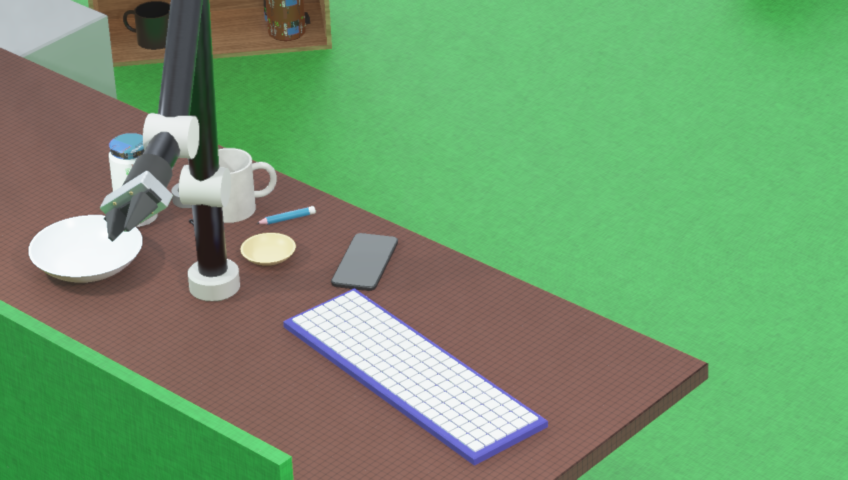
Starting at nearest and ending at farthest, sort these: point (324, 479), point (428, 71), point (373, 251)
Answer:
point (324, 479), point (373, 251), point (428, 71)

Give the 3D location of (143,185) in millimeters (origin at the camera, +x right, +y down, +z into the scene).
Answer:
(-363, -71, 3185)

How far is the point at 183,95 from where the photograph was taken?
3.328m

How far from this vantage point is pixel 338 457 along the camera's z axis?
130.29 inches

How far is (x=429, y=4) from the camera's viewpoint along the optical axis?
5.925m

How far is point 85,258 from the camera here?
3.743 meters

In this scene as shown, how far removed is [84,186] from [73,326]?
39.8 centimetres

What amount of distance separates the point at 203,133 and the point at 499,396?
1.872 feet

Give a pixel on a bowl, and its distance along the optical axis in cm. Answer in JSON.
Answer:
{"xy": [83, 250], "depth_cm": 376.2}

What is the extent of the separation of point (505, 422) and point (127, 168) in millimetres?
789

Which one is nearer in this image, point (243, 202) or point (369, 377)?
point (369, 377)

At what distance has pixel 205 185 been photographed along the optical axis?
3.542 m

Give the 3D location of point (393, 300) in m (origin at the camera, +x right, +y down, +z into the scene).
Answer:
(-0.045, 0.089, 3.625)

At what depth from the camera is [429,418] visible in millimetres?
3350

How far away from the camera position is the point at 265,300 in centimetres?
363.7

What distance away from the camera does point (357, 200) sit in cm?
517.2

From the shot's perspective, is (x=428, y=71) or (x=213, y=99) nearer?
(x=213, y=99)

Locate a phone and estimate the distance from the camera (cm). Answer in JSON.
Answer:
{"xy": [364, 262], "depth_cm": 370.0}

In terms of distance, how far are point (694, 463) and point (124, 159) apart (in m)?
1.242
